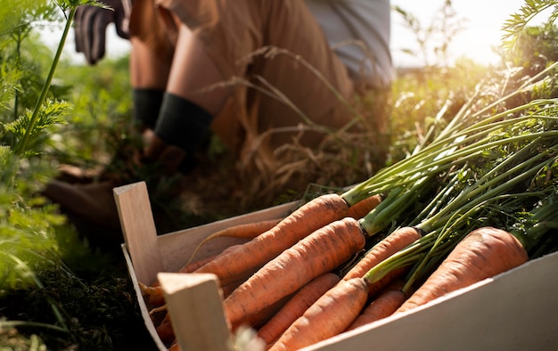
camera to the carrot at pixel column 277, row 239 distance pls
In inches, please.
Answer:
32.7 inches.
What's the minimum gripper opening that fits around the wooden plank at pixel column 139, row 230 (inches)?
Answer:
1.3 inches.
